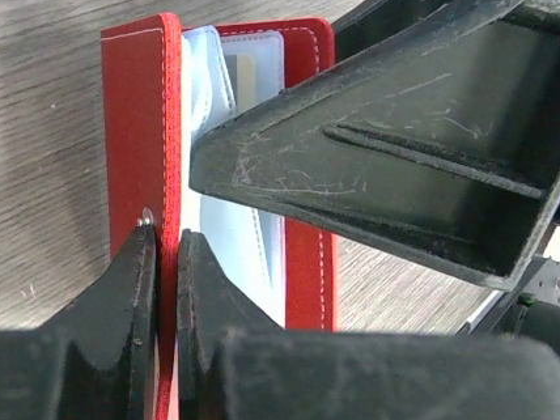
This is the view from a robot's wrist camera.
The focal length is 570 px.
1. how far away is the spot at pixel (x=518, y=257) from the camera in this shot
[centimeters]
Approx. 14.0 cm.
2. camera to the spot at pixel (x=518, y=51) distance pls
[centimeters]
Approx. 13.5 cm.
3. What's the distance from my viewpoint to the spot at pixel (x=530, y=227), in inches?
Approx. 5.5 in.
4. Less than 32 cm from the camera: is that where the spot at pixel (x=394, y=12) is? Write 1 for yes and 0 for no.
1
